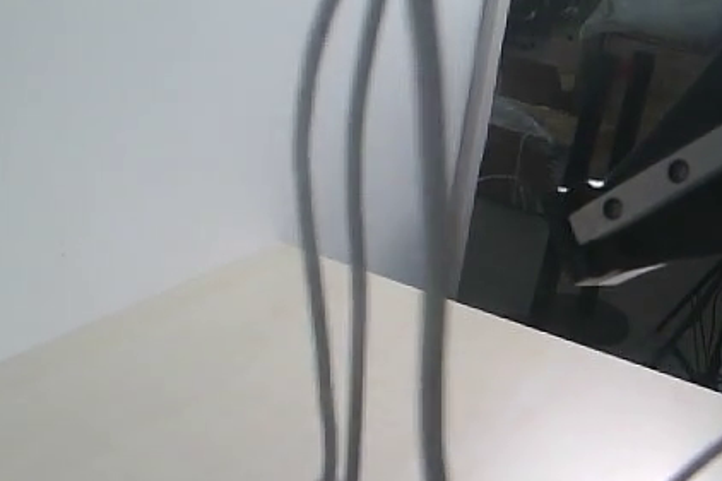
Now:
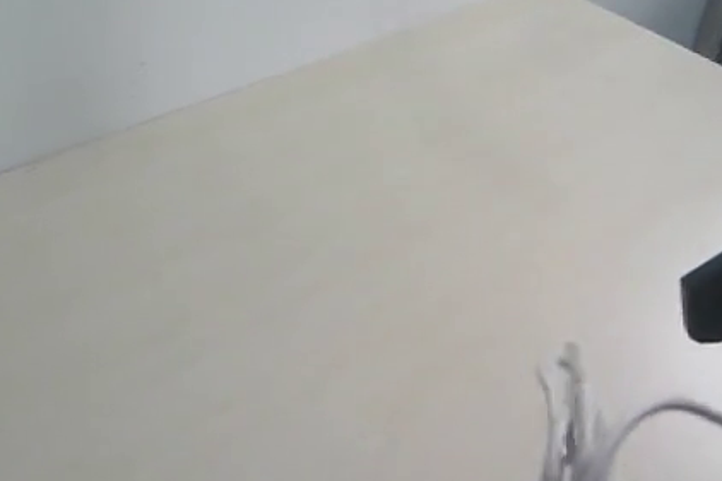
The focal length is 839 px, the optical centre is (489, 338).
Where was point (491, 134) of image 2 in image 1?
[239, 395]
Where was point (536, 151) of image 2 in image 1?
[288, 405]
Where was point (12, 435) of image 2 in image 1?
out of view
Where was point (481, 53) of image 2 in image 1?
[223, 319]
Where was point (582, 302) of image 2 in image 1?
out of view
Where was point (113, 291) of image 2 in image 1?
out of view
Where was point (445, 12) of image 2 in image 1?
[182, 285]
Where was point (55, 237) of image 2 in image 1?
out of view
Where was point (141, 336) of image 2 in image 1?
out of view
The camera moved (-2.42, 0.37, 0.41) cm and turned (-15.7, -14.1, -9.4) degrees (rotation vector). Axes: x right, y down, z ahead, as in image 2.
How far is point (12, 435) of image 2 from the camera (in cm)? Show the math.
Match in image 1: out of view, so can't triangulate
Depth by eye ≈ 46.1 cm
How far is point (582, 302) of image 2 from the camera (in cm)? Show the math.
Match in image 1: out of view, so can't triangulate
Depth by eye ≈ 61.6 cm
